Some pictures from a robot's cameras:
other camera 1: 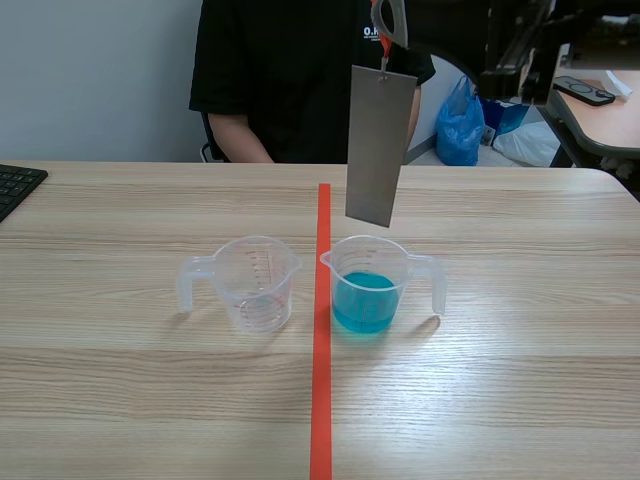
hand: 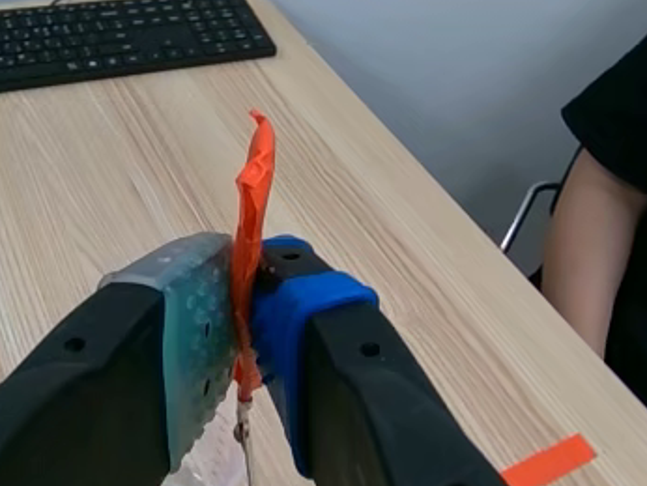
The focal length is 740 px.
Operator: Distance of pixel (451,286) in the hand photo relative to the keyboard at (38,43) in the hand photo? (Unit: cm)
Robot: 46.0 centimeters
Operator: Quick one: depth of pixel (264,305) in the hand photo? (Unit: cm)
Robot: 11.7 centimeters
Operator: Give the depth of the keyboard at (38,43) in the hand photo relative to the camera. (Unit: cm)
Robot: 70.9 centimeters
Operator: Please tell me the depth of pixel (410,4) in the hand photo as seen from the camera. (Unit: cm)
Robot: 86.9 centimeters
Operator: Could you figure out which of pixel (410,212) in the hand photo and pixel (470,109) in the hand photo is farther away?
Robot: Pixel (470,109) in the hand photo
